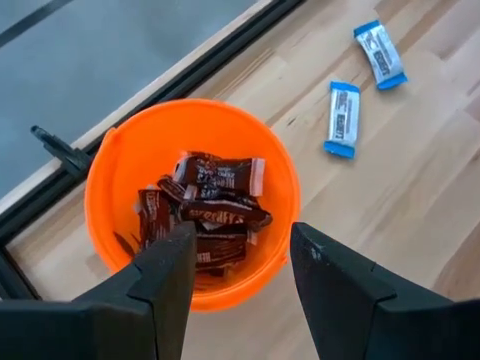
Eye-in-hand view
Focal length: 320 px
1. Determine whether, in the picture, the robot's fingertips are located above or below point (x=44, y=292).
above
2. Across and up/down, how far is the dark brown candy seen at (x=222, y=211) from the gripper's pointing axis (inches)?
left 0.2 inches, down 2.2 inches
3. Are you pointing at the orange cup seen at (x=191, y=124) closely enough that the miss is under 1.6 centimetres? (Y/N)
N
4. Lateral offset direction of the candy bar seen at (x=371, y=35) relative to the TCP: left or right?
right
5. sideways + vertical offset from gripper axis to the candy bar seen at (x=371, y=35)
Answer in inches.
right 6.9 inches, up 3.5 inches
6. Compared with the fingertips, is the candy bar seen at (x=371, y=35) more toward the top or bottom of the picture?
top
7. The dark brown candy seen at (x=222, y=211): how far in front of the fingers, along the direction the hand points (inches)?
5.6 inches
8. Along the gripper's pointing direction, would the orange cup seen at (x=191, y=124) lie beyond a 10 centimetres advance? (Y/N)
Y
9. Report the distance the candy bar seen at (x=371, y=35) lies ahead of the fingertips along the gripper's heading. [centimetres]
32.8 centimetres
